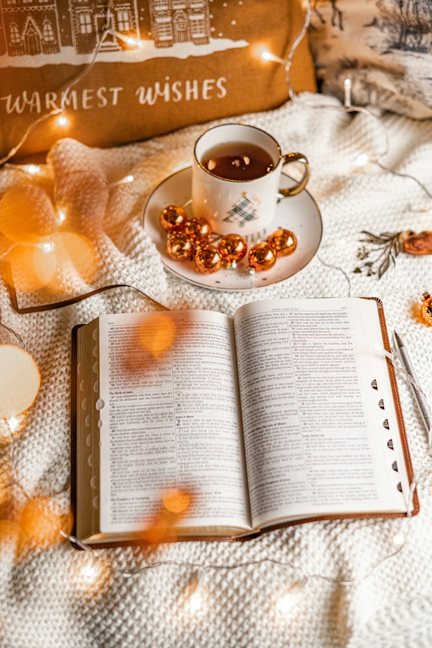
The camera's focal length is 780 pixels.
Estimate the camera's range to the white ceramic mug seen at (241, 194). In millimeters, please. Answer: It's about 761mm away.
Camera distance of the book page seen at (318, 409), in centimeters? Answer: Approximately 71.6cm.
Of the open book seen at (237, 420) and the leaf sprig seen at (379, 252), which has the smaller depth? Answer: The open book, I think.
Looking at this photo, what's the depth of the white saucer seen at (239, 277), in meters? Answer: That's 0.805m.
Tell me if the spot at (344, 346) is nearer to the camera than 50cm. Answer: no
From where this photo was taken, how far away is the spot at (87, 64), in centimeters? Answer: 83.7cm from the camera.
